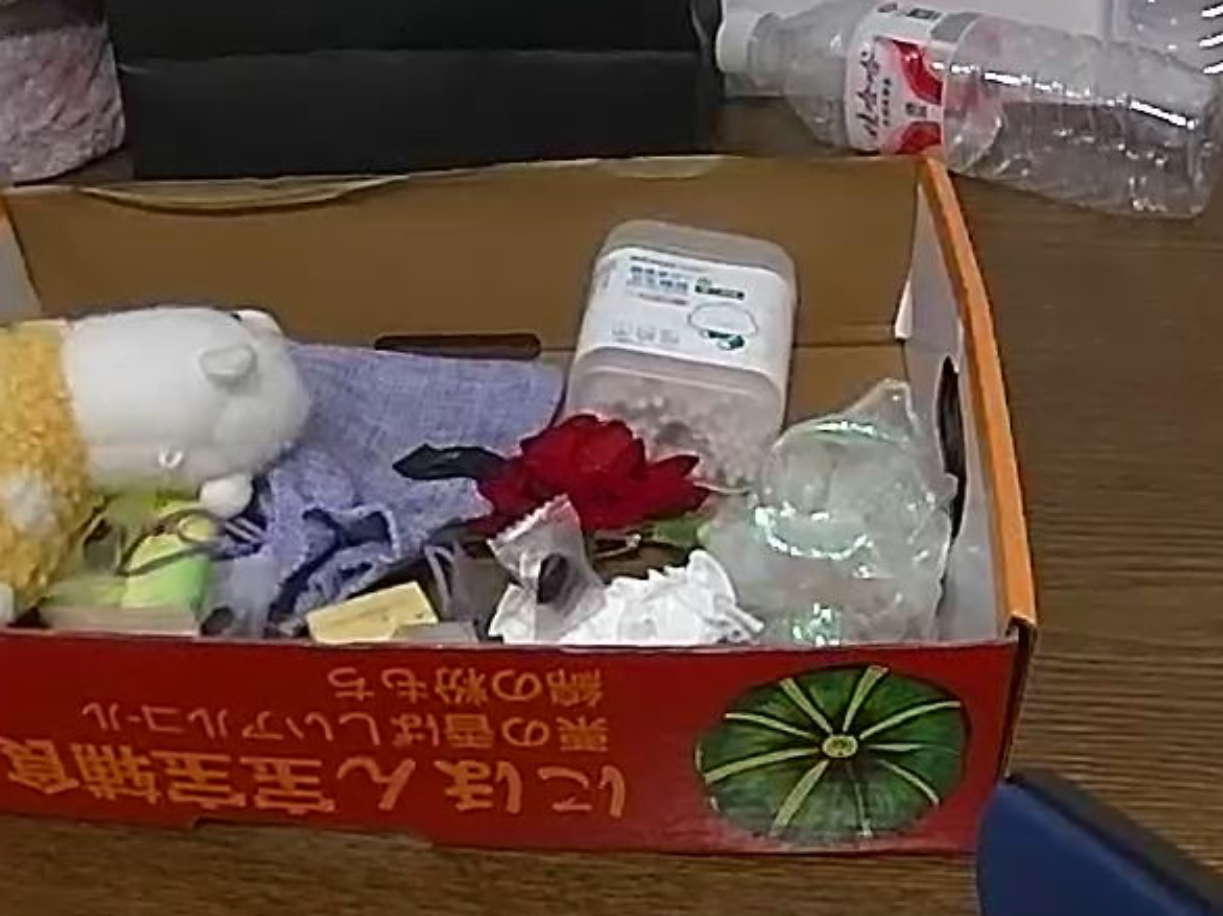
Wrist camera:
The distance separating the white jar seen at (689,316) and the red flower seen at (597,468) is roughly 68 millimetres.
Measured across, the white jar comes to 61 millimetres.
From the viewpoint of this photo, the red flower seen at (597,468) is 422 millimetres away.
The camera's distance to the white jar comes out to 464 millimetres.
